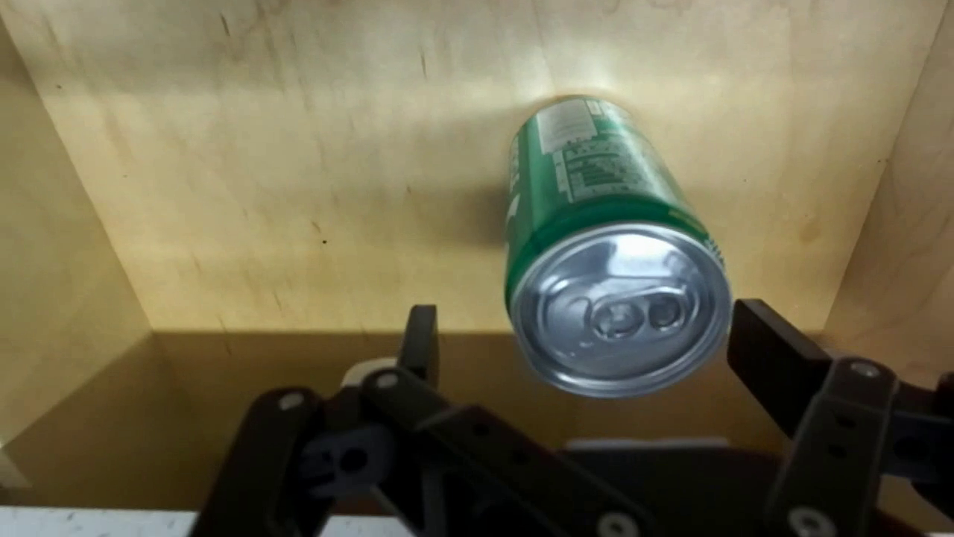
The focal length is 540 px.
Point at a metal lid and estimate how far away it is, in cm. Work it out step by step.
Location: (621, 303)
Edge pixels: (520, 343), (724, 275)
Size in pixels = √((724 − 520)² + (343 − 275)²) = 215 px
Real size ≈ 5.2 cm
Distance = focal length × real size / size in pixels = 540 × 5.2 / 215 = 13.1 cm
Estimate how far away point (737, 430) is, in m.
0.293
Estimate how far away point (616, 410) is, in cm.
29.4
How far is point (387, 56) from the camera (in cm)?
20.5
